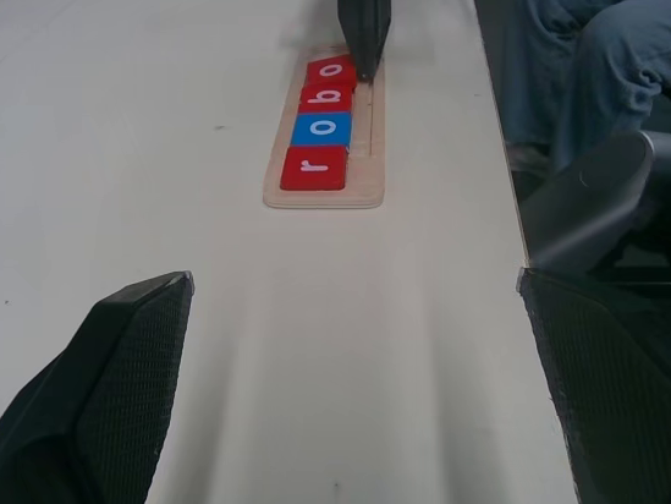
Operator: Do you think pixel <334, 69> or pixel <427, 488> is closer to the camera? Tell me briefly.
Robot: Pixel <427, 488> sits closer.
Operator: What's the range from the camera to pixel <377, 405>? Tell me briefly.
Robot: Its depth is about 0.158 metres.
Operator: If I'm looking through this camera, how far away is pixel <554, 135>? Tell me briefly.
Robot: 0.942 metres or so.
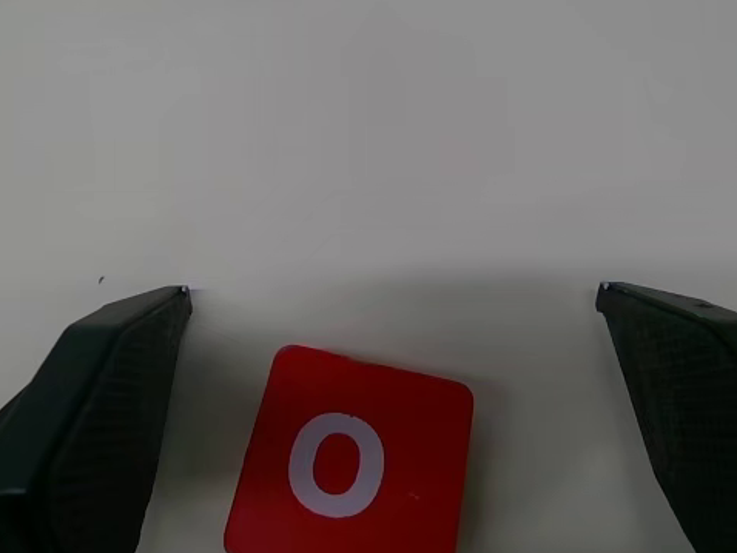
Operator: Do you think pixel <77, 387> or pixel <350, 385> is closer to the camera? Tell me briefly.
Robot: Pixel <77, 387> sits closer.
Operator: What's the range from the camera to pixel <728, 353>? Tell me briefly.
Robot: Its depth is about 0.072 metres.
Operator: If I'm looking through this camera, how far away is pixel <381, 444>? Tell me briefly.
Robot: 0.091 metres or so.
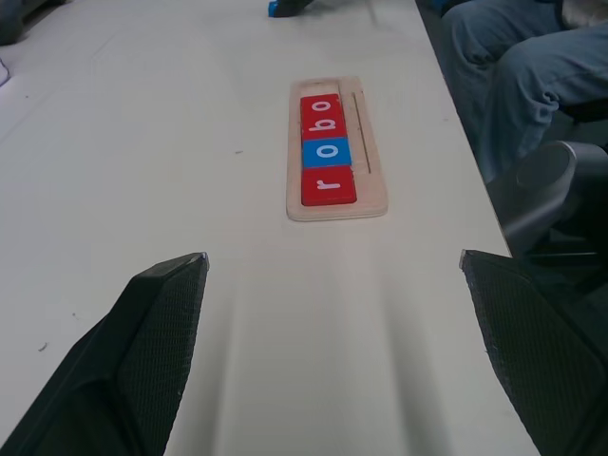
Operator: Do you think pixel <19, 15> or pixel <415, 61> is closer to the camera? Tell me briefly.
Robot: Pixel <415, 61> sits closer.
Operator: What's the range from the camera to pixel <534, 429>? Tell me briefly.
Robot: Its depth is about 0.072 metres.
Operator: If I'm looking through this camera, how far away is pixel <524, 299>? Tell me briefly.
Robot: 0.075 metres or so.
